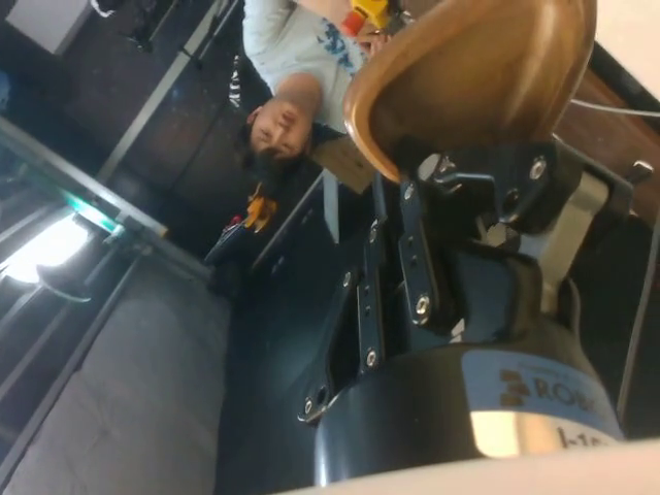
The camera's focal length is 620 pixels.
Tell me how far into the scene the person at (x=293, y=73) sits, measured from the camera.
Approximately 1.84 metres

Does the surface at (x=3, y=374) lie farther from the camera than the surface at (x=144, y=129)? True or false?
False

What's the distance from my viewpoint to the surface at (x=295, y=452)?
Approximately 2.56 metres

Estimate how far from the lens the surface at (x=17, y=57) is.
Approximately 4.20 metres

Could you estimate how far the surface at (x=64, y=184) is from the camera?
Approximately 4.28 metres

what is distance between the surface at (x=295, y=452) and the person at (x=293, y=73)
Approximately 1.51 metres

